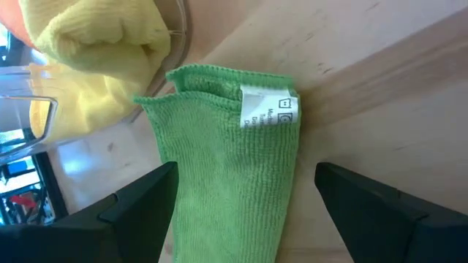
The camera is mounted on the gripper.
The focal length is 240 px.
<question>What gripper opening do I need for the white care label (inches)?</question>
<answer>0.6in</answer>
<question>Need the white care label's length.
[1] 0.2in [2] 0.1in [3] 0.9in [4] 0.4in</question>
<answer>[3] 0.9in</answer>
